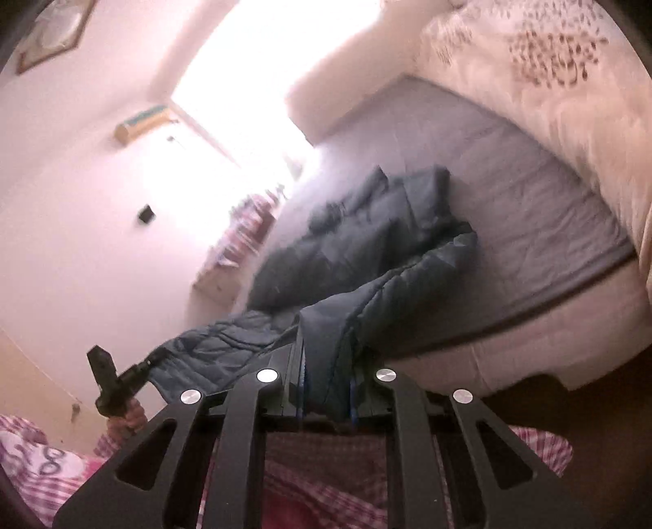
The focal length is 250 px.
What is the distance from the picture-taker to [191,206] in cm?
223.3

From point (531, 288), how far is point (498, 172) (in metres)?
0.24

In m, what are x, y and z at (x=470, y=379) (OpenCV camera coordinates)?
(0.148, 0.115, 0.211)

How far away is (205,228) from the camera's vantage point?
2.29 m

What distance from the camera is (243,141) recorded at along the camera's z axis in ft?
9.27

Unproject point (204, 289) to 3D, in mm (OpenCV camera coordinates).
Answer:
(-1017, 186, 1937)

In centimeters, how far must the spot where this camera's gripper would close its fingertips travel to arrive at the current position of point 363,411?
6.4

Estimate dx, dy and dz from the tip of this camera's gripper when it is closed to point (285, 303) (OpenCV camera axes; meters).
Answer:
(-0.085, 0.039, 0.379)

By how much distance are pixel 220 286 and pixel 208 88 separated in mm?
2322

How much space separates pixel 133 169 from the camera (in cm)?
177.0

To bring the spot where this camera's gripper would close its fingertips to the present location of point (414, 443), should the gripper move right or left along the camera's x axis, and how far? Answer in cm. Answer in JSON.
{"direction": "right", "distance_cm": 2.1}

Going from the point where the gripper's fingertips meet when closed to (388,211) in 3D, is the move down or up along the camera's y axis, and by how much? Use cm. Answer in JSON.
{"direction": "up", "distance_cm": 13.4}

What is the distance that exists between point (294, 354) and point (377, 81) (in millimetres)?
2133

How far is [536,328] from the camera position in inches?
7.18

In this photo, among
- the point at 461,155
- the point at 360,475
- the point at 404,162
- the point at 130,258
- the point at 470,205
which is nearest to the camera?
the point at 360,475

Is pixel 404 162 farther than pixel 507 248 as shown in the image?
Yes

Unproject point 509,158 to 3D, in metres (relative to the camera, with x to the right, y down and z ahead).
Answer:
(0.329, -0.194, 0.333)

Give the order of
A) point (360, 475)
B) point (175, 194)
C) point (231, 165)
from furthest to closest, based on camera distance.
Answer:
point (231, 165) → point (175, 194) → point (360, 475)

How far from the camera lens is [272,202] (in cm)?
236.4

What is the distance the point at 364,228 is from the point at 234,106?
2.88 meters

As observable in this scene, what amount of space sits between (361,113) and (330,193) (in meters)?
1.07

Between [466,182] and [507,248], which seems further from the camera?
[466,182]

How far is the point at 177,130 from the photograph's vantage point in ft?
7.59

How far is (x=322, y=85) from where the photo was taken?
1672 millimetres

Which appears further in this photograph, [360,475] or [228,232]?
[228,232]

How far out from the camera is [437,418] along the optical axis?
62 mm

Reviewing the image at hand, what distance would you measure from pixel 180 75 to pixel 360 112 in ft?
7.13
